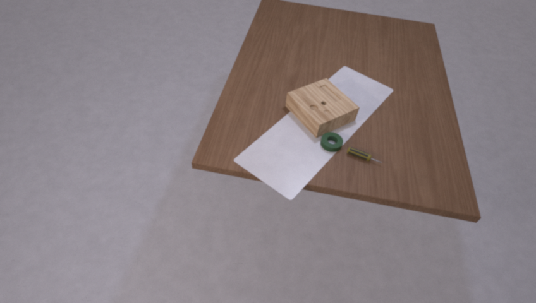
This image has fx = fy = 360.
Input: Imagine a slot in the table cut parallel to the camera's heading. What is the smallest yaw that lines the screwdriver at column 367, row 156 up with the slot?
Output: roughly 69 degrees
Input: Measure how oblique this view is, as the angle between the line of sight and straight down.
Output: roughly 41 degrees
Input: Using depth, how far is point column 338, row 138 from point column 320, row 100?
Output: roughly 0.141 meters
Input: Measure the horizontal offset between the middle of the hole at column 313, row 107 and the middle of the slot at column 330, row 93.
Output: roughly 0.096 meters
